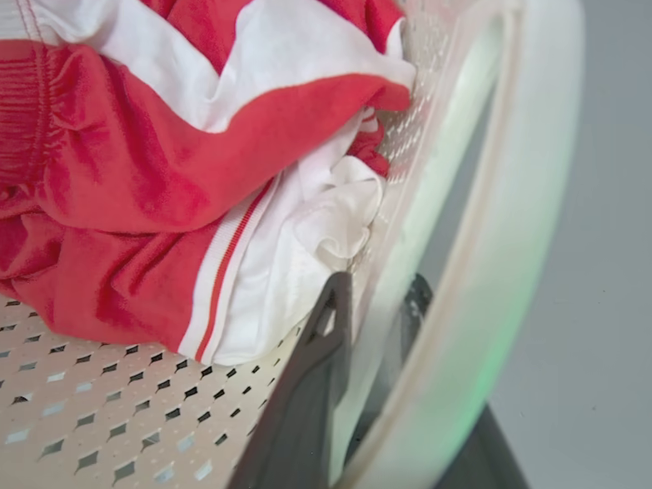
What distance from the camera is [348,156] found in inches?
6.76

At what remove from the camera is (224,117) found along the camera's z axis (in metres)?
0.173

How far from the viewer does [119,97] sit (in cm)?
17.9

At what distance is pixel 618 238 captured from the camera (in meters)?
0.379

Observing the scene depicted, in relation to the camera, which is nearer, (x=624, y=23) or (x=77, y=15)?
(x=77, y=15)

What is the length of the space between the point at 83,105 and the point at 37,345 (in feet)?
0.362

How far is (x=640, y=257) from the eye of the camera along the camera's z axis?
37.8 centimetres

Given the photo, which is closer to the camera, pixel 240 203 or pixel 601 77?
pixel 240 203

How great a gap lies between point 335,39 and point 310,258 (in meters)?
0.086

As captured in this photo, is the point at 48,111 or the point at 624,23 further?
the point at 624,23

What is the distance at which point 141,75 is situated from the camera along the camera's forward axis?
0.587 ft

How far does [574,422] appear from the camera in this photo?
39.2 cm

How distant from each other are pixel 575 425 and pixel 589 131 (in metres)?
0.298

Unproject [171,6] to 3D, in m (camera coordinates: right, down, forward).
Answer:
(-0.071, -0.109, 0.198)

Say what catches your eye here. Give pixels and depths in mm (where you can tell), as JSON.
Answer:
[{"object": "basket", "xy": [5, 381], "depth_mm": 178}, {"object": "pale handle", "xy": [504, 256]}, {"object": "clothes", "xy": [128, 172], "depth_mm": 178}]

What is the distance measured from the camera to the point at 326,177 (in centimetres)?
16.9

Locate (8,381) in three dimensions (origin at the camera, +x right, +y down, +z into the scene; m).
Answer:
(-0.132, 0.058, 0.178)

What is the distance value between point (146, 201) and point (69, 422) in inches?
3.72
